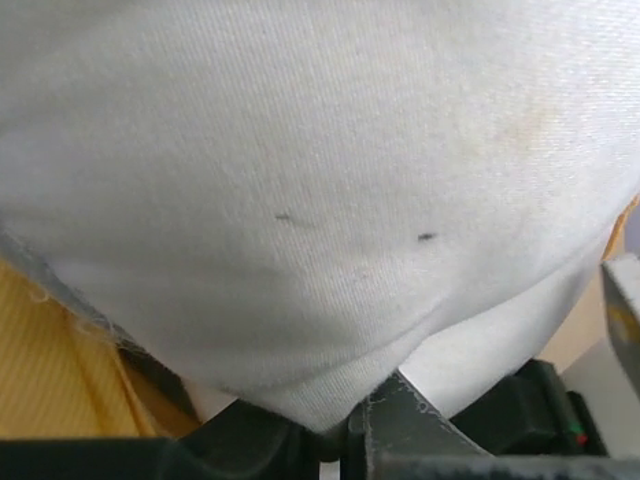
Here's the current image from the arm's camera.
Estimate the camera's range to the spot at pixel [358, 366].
91 millimetres.
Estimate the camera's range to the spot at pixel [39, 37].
82 millimetres.
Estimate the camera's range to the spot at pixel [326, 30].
76 millimetres.
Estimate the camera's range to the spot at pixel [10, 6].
82 millimetres.
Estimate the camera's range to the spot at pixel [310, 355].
89 millimetres.
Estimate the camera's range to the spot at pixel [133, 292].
96 millimetres.
